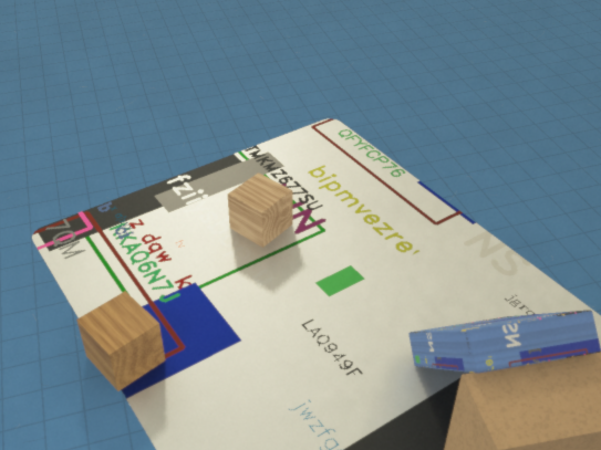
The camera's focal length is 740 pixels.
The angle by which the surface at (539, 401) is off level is 0°.
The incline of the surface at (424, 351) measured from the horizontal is 90°.
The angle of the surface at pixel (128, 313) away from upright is 90°.
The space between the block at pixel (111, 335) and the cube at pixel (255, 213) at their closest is 86 mm.
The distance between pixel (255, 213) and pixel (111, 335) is 109 mm.
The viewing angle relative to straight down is 49°.
